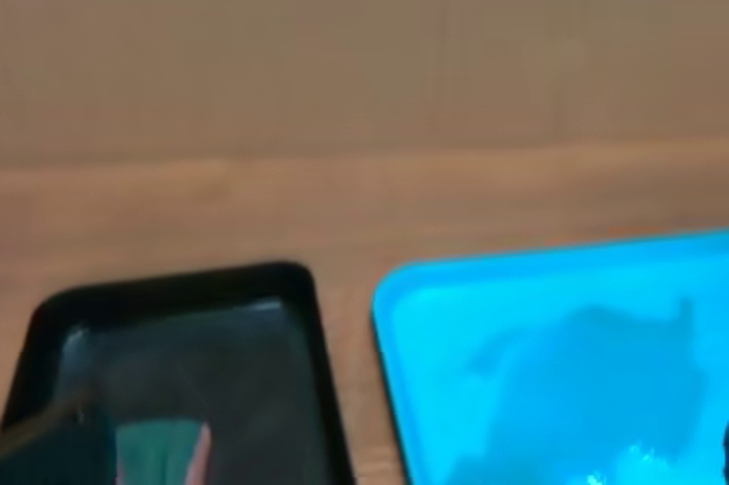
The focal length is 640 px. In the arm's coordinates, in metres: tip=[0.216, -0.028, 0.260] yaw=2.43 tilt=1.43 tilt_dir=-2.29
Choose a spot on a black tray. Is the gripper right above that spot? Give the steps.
Black tray: pixel (176, 321)
Going straight down, the gripper lands: below the image
Offset right in the image ≈ -0.165 m
Offset up in the image ≈ 0.277 m
Image right, in the arm's axes = (cos(yaw), sin(yaw)) = (cos(2.43), sin(2.43)) = (-0.757, 0.653)
Image up, in the arm's axes = (-sin(yaw), cos(yaw)) = (-0.653, -0.757)
Move = offset right · image right + offset up · image up = -0.165 · (-0.757, 0.653) + 0.277 · (-0.653, -0.757) = (-0.056, -0.317) m
New position = tip + move = (0.216, -0.028) + (-0.056, -0.317) = (0.160, -0.345) m
Length of the move = √((-0.056)² + (-0.317)²) = 0.322 m
Lined up (within 0.02 m)? 0.322 ≥ 0.02, so no
